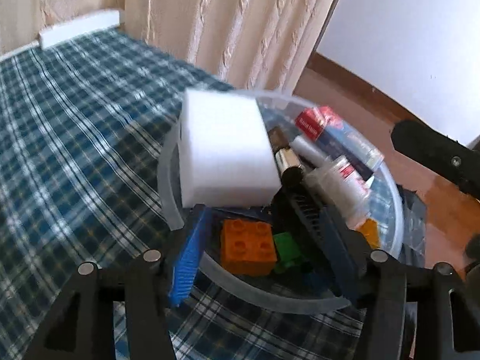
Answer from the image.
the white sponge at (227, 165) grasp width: 6.2 cm
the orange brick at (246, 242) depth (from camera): 13.7 cm
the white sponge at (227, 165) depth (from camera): 14.0 cm
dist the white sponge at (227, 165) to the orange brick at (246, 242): 4.9 cm
